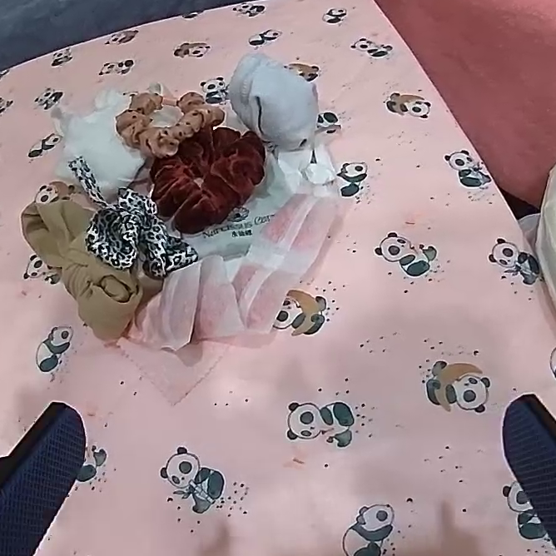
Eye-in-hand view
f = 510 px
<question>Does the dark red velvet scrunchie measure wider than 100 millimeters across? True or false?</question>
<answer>False.</answer>
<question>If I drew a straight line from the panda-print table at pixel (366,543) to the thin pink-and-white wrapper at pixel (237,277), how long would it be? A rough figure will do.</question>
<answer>Around 162 millimeters.</answer>
